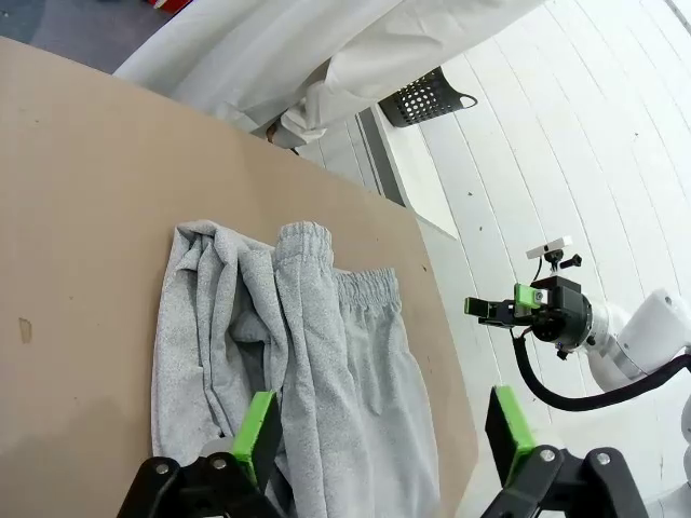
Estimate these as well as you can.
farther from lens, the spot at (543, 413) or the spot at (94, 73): the spot at (543, 413)
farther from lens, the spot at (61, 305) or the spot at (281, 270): the spot at (281, 270)
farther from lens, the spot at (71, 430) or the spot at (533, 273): the spot at (533, 273)
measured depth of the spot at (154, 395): 20 cm
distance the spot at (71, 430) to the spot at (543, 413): 187 cm
